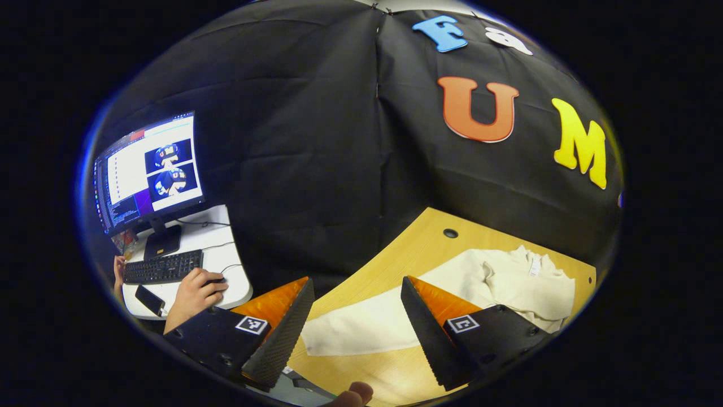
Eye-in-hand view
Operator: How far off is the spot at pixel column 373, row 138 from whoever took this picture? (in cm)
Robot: 71.8
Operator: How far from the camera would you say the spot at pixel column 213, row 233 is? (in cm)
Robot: 44.7
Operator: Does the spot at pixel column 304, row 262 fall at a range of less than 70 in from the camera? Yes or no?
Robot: Yes.
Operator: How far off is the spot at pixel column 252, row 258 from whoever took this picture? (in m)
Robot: 0.754
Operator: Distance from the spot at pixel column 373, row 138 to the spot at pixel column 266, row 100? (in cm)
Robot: 46.8
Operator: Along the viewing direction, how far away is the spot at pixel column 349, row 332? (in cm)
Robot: 23.5
